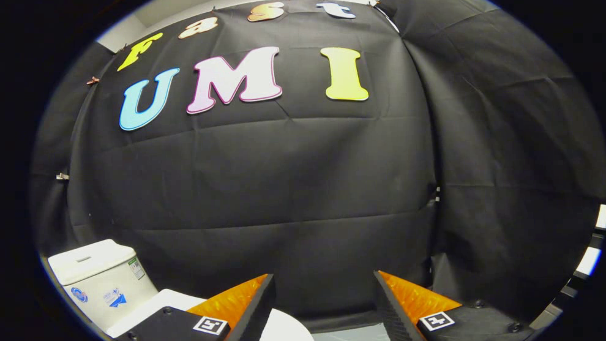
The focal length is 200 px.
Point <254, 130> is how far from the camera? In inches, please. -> 25.4 in.
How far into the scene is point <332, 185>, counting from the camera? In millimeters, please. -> 639 mm.
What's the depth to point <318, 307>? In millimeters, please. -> 578 mm.
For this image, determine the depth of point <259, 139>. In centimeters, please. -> 64.2 cm.
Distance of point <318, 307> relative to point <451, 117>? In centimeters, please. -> 96.5 cm.
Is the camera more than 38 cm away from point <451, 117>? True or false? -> True.
